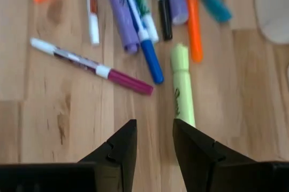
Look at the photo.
1. Estimate the distance from the fingertips to the blue-tipped marker @ x=147, y=56. Report lengths in cm.
9 cm
2. So is the yellow highlighter @ x=182, y=90 left of the fingers, or right of them?
right
3. Can you see if the magenta-tipped marker @ x=91, y=65 is left of the fingertips? Answer yes or no.
yes
4. In this wrist-cam shot, should you move up or down to point straight at the magenta-tipped marker @ x=91, y=65?
up
5. Approach-axis distance from fingertips to the magenta-tipped marker @ x=91, y=65, please. Report lengths in cm.
8 cm
6. How far forward along the gripper's pointing direction does the yellow highlighter @ x=182, y=90 sit relative to the gripper's fingertips, in cm?
6 cm
